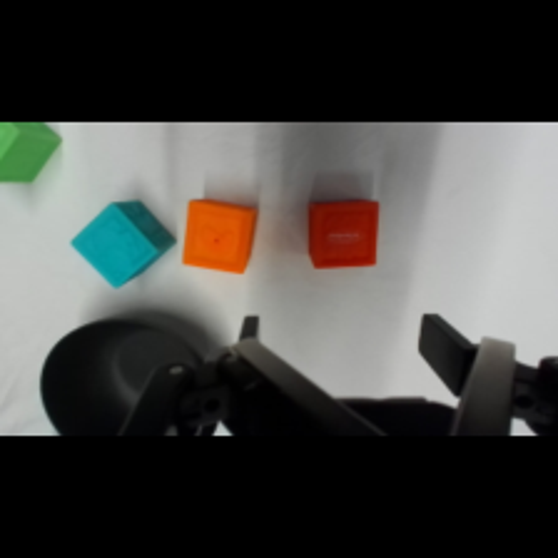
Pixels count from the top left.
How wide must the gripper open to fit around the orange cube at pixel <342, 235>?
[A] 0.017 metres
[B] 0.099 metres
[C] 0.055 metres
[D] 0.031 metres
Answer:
C
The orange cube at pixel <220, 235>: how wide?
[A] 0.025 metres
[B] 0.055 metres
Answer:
B
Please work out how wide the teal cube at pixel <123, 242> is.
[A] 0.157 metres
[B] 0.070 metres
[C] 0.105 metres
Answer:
B
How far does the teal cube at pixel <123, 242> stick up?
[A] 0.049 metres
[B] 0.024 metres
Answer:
A
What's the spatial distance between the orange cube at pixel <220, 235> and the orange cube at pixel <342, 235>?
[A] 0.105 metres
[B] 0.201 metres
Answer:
A
